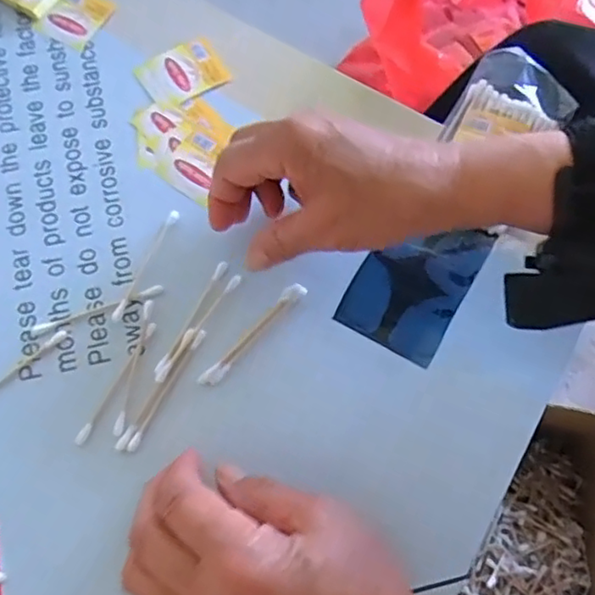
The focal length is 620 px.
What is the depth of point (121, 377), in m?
0.329
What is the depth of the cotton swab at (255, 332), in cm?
34.1
